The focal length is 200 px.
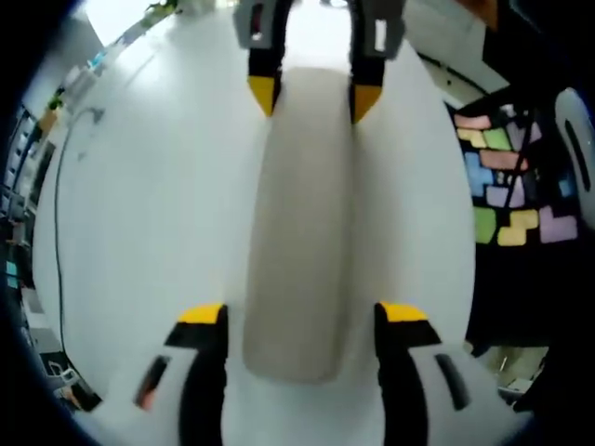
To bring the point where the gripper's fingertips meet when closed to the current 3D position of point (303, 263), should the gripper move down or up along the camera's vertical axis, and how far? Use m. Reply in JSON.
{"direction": "up", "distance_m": 0.029}

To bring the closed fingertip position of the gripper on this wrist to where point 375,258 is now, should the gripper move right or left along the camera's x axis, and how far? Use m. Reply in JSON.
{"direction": "right", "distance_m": 0.049}

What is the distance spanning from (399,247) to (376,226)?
0.073 ft

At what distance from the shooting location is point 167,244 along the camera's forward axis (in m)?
0.122

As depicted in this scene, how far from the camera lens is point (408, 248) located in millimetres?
120

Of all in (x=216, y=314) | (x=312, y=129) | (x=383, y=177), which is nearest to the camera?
(x=216, y=314)

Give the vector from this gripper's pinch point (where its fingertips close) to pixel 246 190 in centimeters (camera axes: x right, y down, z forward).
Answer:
(-3.7, -7.1, 0.6)

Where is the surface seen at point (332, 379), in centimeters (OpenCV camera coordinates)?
(2.0, 10.8, 9.9)

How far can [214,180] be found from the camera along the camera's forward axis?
0.436 ft

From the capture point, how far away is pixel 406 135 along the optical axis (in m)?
0.141

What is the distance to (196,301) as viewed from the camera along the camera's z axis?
11.3 centimetres

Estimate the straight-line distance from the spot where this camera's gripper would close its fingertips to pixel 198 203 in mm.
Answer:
98

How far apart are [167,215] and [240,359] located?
4.75 inches

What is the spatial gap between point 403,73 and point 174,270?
1.035 ft

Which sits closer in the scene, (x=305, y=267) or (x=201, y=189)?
(x=305, y=267)

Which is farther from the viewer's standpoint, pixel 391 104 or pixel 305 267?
pixel 391 104

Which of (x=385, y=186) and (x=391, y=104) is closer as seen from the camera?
(x=385, y=186)

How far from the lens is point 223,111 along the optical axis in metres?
0.150

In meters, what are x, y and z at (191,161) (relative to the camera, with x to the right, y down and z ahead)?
(-0.094, -0.050, 0.138)

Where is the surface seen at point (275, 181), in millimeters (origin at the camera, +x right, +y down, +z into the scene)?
(-16, -22, 107)

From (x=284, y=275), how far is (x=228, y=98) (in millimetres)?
172

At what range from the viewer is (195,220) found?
12.6cm

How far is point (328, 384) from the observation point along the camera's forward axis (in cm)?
9.8

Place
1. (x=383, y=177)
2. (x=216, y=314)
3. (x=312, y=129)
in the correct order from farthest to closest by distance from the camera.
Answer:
(x=383, y=177) > (x=312, y=129) > (x=216, y=314)

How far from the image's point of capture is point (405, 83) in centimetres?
16.1

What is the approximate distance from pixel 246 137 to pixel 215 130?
34 millimetres

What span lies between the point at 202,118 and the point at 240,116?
4.2 centimetres
